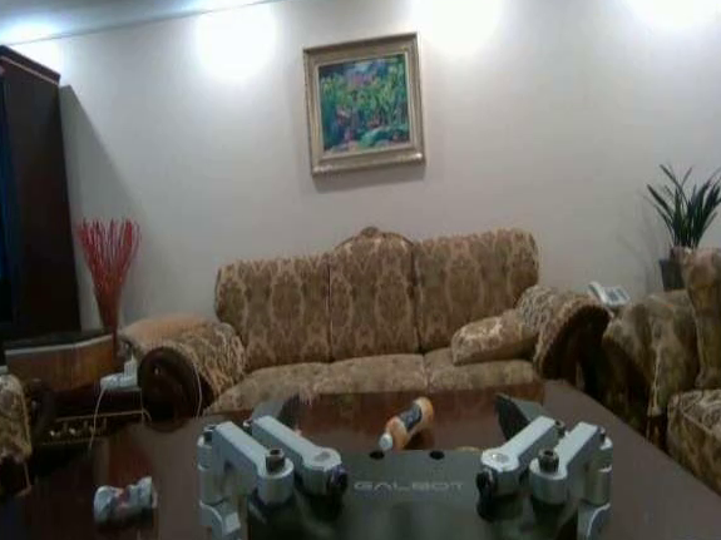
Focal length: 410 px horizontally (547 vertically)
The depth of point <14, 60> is 2.65 meters.
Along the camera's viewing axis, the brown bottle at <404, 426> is 1.07 meters out.
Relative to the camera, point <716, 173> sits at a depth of 2.58 meters.
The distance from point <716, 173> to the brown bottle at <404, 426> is 2.82 meters.
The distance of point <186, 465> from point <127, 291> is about 2.19 meters.
